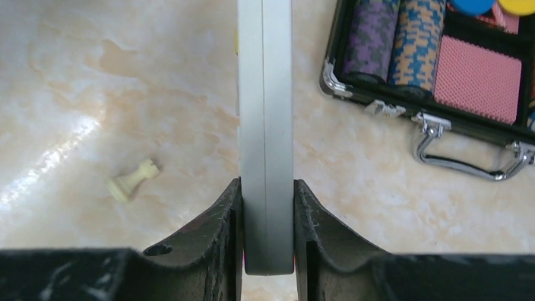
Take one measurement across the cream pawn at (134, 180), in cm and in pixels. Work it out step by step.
Physical size ≈ 3.8 cm
Opposite edges: (112, 193), (158, 168)
Size in pixels = √((158 - 112)² + (193 - 168)²) = 52 px
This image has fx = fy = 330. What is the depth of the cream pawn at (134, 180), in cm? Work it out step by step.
Distance = focal length × physical size / size in pixels = 330 × 3.8 / 52 = 24.1 cm
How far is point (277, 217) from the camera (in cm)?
11.8
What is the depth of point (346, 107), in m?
0.306
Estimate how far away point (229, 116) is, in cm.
28.7
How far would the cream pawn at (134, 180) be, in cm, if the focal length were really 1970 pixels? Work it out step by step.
Distance = focal length × physical size / size in pixels = 1970 × 3.8 / 52 = 144.0 cm
